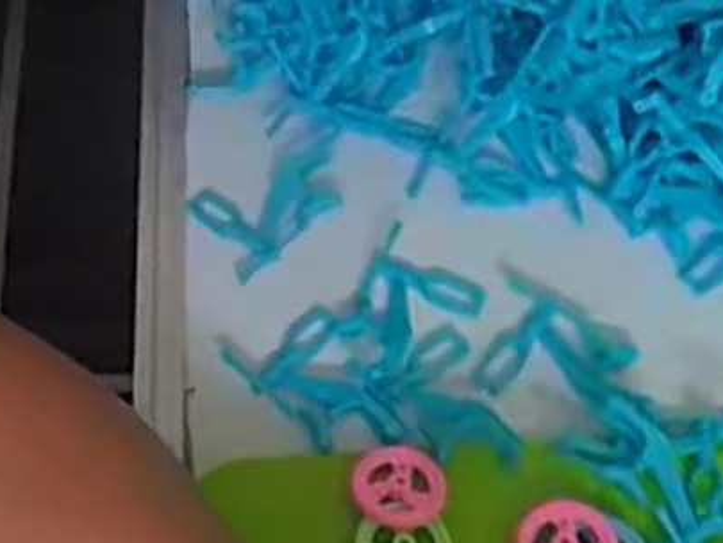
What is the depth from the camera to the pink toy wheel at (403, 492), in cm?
41.2
